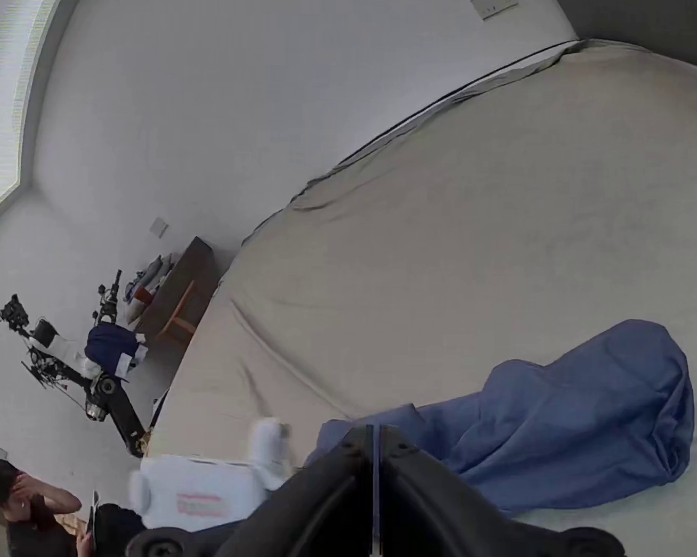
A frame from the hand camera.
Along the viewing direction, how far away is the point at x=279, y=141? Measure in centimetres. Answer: 132.4
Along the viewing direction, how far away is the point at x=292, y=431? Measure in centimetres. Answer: 43.0
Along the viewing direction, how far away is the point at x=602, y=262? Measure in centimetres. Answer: 25.9
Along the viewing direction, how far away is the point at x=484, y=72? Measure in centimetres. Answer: 96.1
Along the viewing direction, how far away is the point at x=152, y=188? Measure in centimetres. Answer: 158.6
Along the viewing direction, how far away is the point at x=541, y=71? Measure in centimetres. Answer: 68.4
